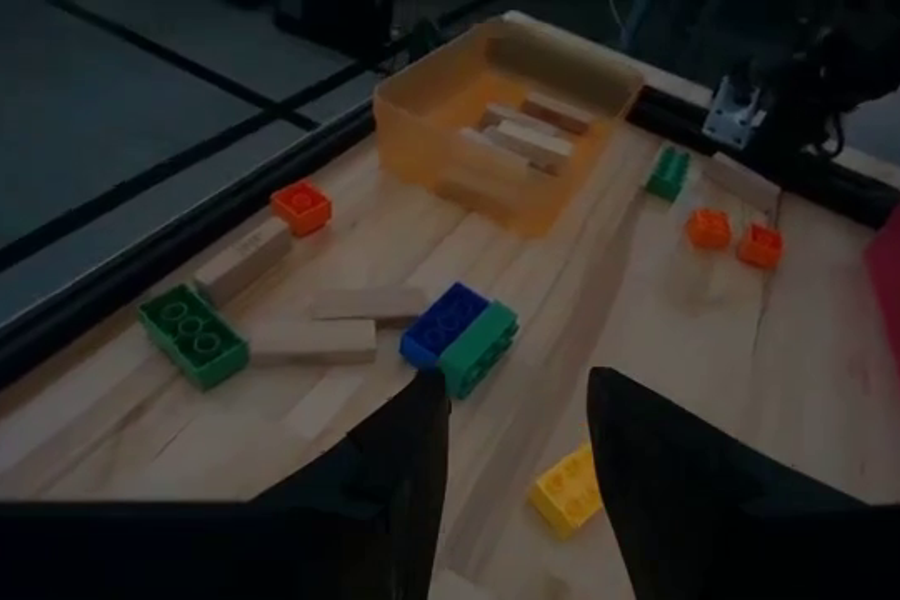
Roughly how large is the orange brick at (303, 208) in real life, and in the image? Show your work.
Real size ≈ 4.0 cm
Opposite edges: (285, 188), (321, 228)
Size in the image = √((321 − 285)² + (228 − 188)²) = 54 px
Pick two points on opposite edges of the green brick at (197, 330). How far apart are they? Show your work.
Real size ≈ 3.5 cm
Opposite edges: (171, 357), (216, 312)
Size in the image = √((216 − 171)² + (357 − 312)²) = 64 px
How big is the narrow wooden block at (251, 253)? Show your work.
Real size ≈ 7.3 cm
Opposite edges: (202, 293), (285, 227)
Size in the image = √((285 − 202)² + (293 − 227)²) = 106 px
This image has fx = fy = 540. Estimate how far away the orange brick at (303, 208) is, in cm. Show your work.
Distance = focal length × real size ÷ size in the image = 540 × 4.0 ÷ 54 = 40.0 cm
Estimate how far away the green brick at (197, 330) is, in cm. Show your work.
Distance = focal length × real size ÷ size in the image = 540 × 3.5 ÷ 64 = 29.5 cm
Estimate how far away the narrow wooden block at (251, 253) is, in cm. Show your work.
Distance = focal length × real size ÷ size in the image = 540 × 7.3 ÷ 106 = 37.2 cm
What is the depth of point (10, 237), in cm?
137.0
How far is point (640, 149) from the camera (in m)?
0.597
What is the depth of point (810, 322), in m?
0.458
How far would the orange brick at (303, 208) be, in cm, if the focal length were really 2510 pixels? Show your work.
Distance = focal length × real size ÷ size in the image = 2510 × 4.0 ÷ 54 = 185.9 cm
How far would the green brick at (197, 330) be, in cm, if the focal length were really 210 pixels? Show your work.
Distance = focal length × real size ÷ size in the image = 210 × 3.5 ÷ 64 = 11.5 cm
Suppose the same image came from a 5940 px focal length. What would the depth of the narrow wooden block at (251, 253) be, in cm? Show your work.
Distance = focal length × real size ÷ size in the image = 5940 × 7.3 ÷ 106 = 409.1 cm
